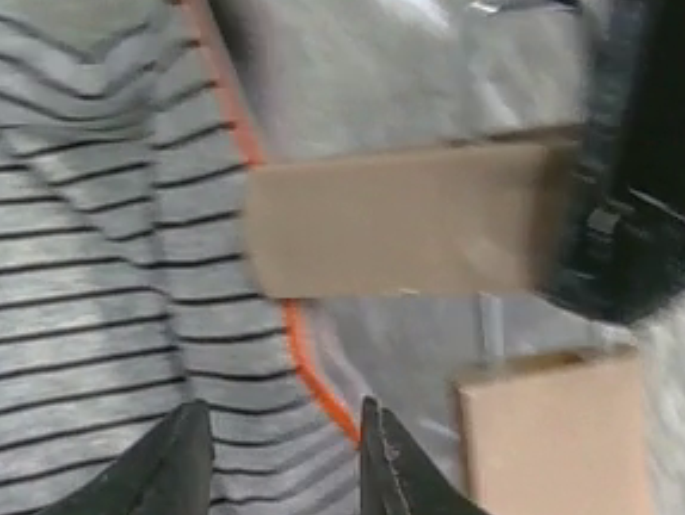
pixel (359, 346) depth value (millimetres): 207
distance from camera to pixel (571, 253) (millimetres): 117
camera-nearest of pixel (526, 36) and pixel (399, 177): pixel (399, 177)
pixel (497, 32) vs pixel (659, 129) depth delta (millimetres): 133
